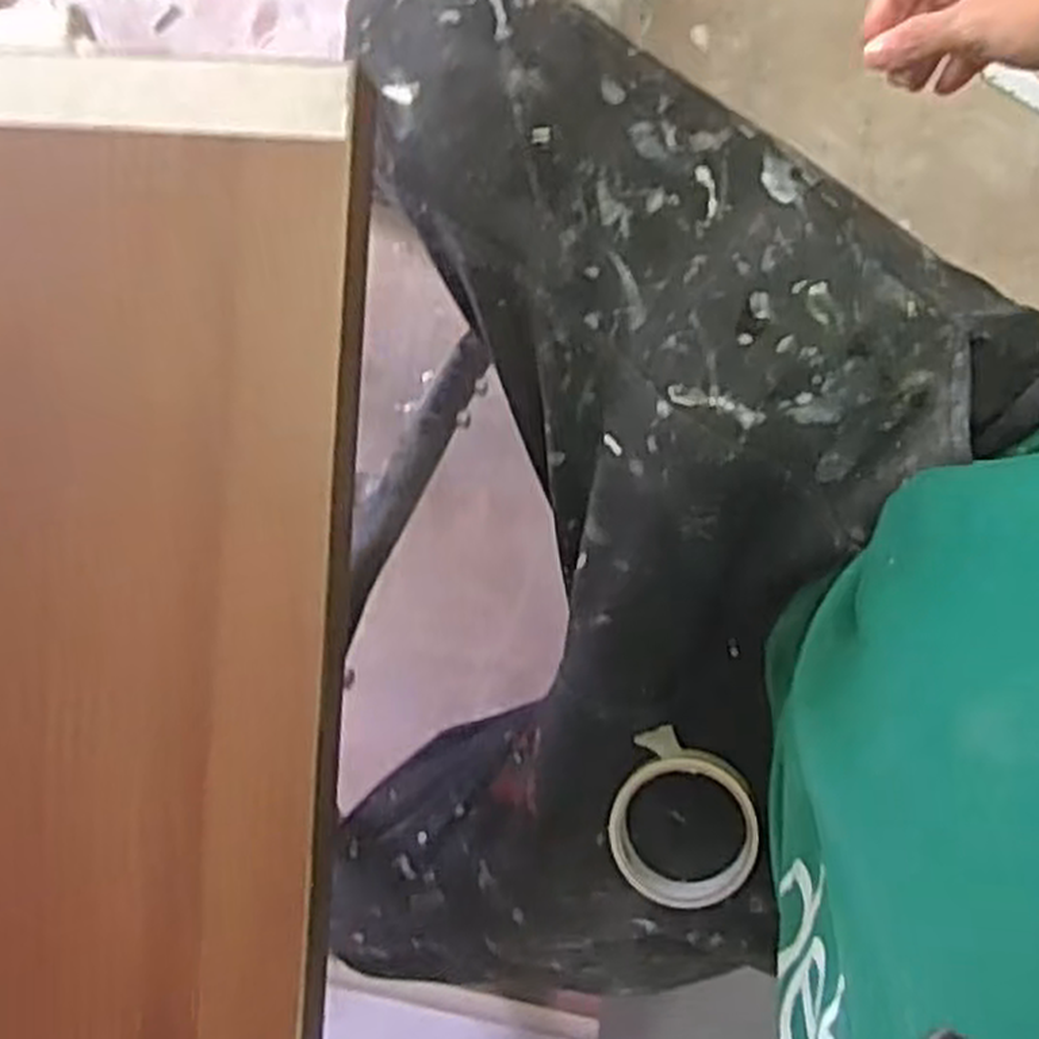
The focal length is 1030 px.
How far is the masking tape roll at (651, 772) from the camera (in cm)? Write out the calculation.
Edge pixels: (671, 725), (671, 908)
Physical size: about 11.0 cm
Size in the image = 908 - 725 = 183 px
Distance = focal length * physical size / size in the image = 1030 * 11.0 / 183 = 61.9 cm
